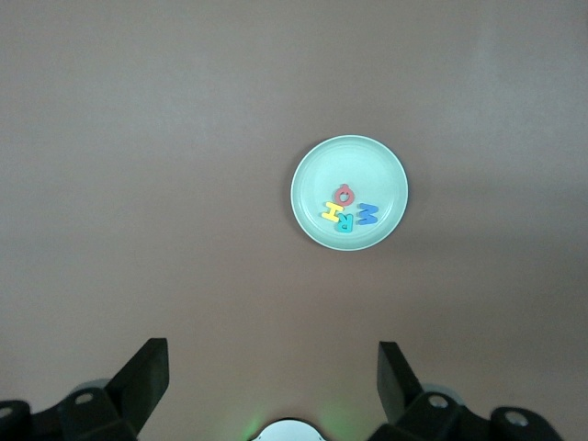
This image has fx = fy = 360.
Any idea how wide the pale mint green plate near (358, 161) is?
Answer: 20.0 cm.
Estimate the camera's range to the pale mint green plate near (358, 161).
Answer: 61.8 cm.
